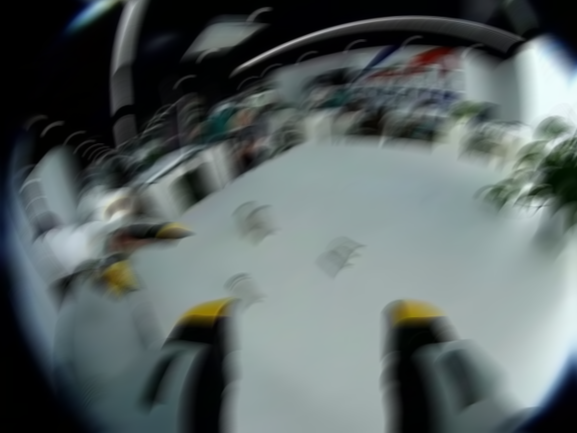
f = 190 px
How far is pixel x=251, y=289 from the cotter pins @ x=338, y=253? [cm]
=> Roughly 16.2 cm
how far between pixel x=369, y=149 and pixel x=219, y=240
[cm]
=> Roughly 75.3 cm
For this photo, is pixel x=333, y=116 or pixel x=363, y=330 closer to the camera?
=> Pixel x=363, y=330
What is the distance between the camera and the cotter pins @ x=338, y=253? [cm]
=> Roughly 32.9 cm
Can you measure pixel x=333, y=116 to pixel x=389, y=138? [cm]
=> Roughly 139.9 cm
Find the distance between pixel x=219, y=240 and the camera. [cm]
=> Roughly 42.5 cm
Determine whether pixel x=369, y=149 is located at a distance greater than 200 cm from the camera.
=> No
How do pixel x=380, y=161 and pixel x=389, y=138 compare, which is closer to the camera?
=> Pixel x=380, y=161
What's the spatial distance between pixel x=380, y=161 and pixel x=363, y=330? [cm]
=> Roughly 62.5 cm
